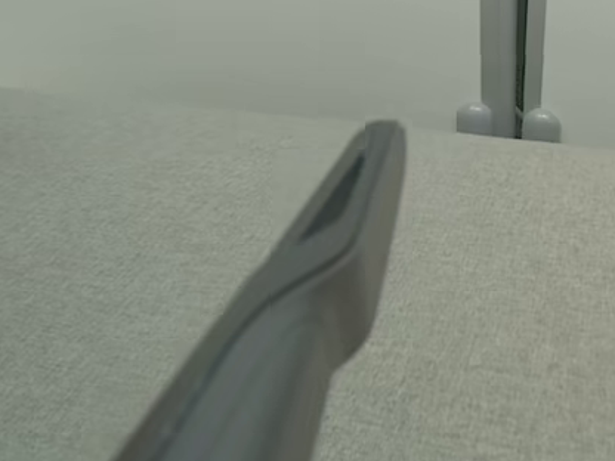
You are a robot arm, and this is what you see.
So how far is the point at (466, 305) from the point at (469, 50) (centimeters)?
About 45.5 centimeters, straight-line.

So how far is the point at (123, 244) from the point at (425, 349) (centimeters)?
About 15.8 centimeters, straight-line.

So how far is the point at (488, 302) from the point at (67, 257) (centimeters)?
About 19.0 centimeters, straight-line.

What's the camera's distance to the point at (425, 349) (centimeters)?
I'd estimate 28.8 centimeters.

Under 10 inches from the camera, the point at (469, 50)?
No.

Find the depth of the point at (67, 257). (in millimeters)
Its depth is about 376 millimeters.

